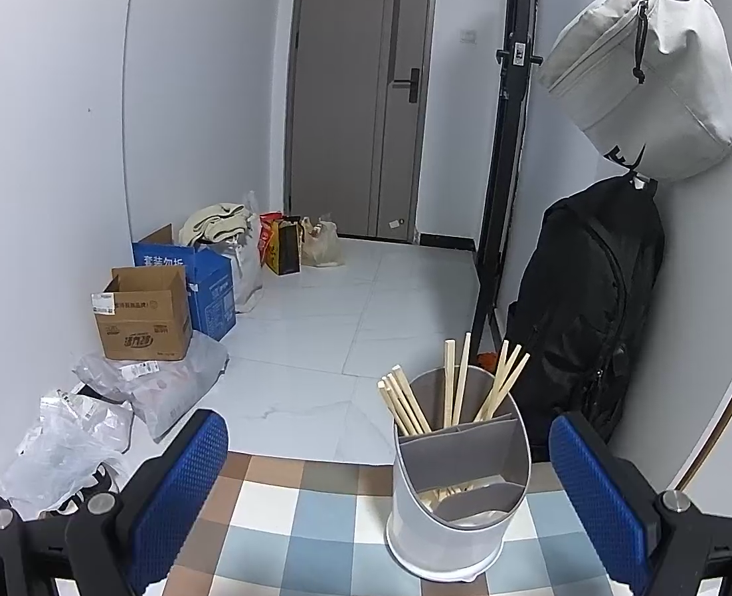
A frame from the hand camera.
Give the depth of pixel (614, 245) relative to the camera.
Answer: 42.1 cm
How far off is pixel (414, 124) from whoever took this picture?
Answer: 225.9 cm
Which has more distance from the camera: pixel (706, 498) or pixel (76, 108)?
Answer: Pixel (76, 108)
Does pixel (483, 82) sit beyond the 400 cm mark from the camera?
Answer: No
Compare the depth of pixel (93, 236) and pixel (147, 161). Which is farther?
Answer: Pixel (147, 161)
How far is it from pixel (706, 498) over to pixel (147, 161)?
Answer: 164.6 cm
